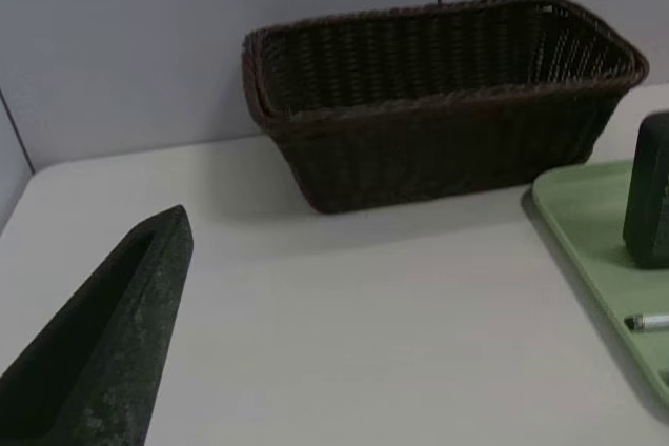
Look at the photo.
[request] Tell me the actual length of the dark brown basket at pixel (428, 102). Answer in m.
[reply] It's 0.28 meters long.
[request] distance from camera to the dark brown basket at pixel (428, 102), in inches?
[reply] Depth: 18 inches.
